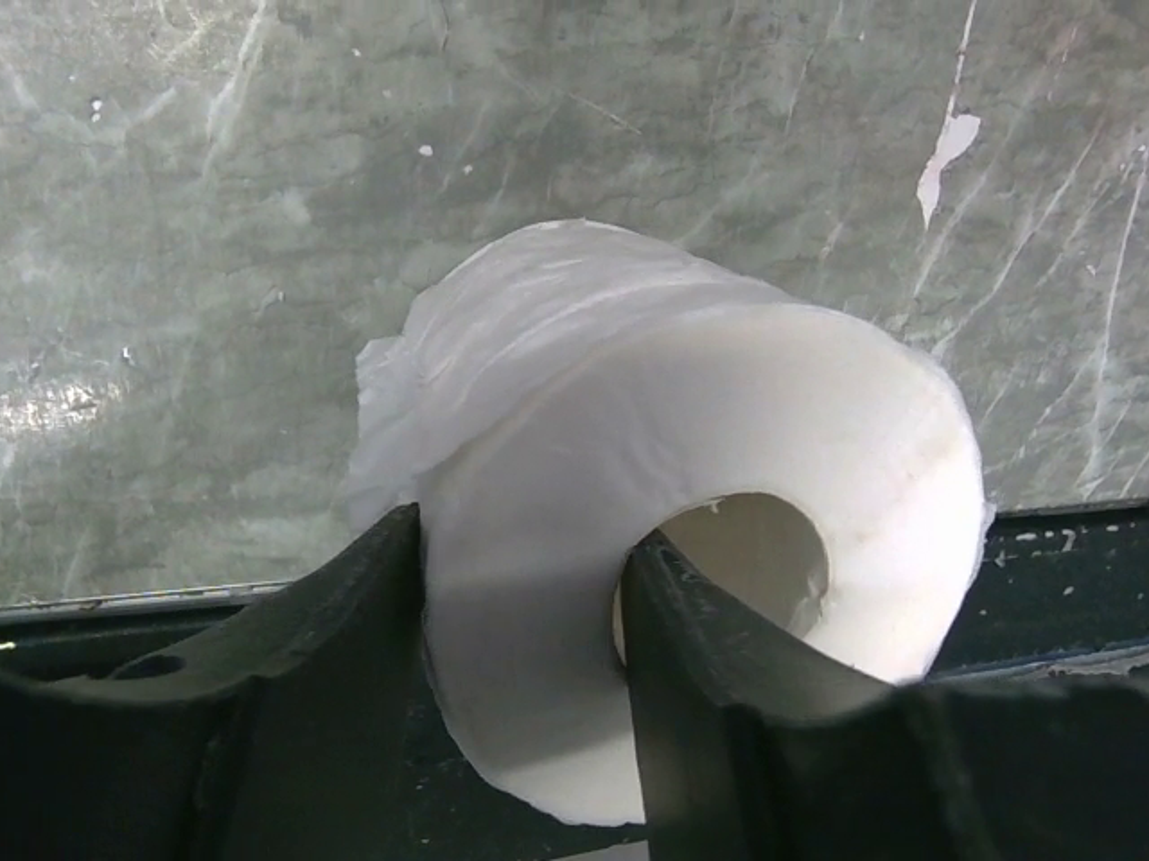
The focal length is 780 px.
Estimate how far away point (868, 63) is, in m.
0.21
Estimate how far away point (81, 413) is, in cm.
19.1
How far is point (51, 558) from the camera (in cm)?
20.2
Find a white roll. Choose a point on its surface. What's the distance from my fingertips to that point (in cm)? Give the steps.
Where the fingertips would meet: pixel (526, 526), depth ≈ 14.9 cm
White roll: pixel (609, 393), depth ≈ 11.1 cm
Ahead = object depth - fingertip depth = 11.1 - 14.9 = -3.8 cm
Right of the fingertips ≈ 1.3 cm
Down from the fingertips ≈ -2.3 cm
Distance = sqrt(ahead^2 + right^2 + down^2) = sqrt((-3.8)^2 + 1.3^2 + (-2.3)^2) = 4.6 cm
